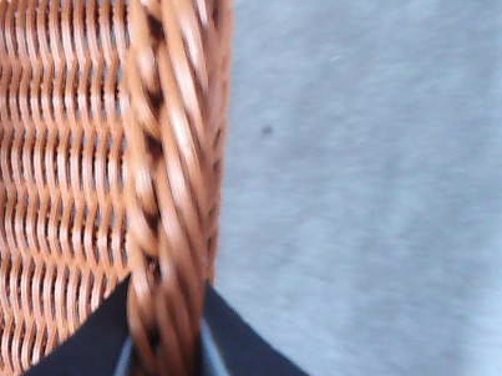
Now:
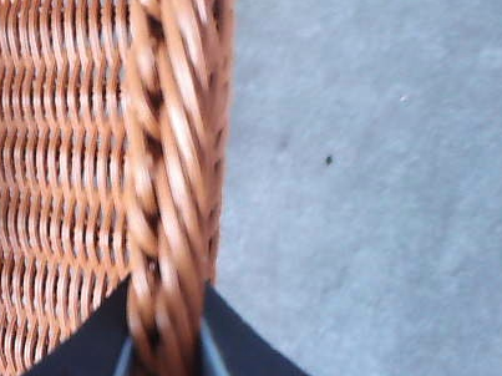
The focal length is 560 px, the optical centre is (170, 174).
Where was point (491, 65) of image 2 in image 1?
[423, 15]
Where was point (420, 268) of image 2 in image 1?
[368, 233]
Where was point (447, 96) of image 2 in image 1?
[381, 52]
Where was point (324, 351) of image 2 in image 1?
[278, 331]
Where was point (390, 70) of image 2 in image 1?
[322, 31]
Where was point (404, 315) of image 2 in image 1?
[356, 284]
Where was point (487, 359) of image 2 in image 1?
[445, 322]
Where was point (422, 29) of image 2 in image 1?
out of view
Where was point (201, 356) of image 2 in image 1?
on the gripper
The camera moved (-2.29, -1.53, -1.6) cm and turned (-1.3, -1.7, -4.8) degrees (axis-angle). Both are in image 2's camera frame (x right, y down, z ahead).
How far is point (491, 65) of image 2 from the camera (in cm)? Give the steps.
Match in image 1: (423, 15)
Lens distortion: small
Without the rotation = (423, 15) rotated by (1.3, 1.7, 4.8) degrees = (458, 22)
Disparity in y = 22 - 65 = -43 px
Pixels from centre = 22 - 174 = -152 px
Depth = (focal length × move down - pixels from centre × move ahead) / disparity = (560 × (-1.53) - (-152) × (-1.6)) / (-43) = (-856.8 - 243.2) / (-43) = -1100 / (-43) = 25.6 cm
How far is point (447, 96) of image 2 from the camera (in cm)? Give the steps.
Match in image 1: (381, 52)
Lens distortion: small
Without the rotation = (381, 52) rotated by (1.3, 1.7, 4.8) degrees = (411, 56)
Disparity in y = 56 - 96 = -40 px
Pixels from centre = 56 - 174 = -118 px
Depth = (focal length × move down - pixels from centre × move ahead) / disparity = (560 × (-1.53) - (-118) × (-1.6)) / (-40) = (-856.8 - 188.8) / (-40) = -1045.6 / (-40) = 26.1 cm
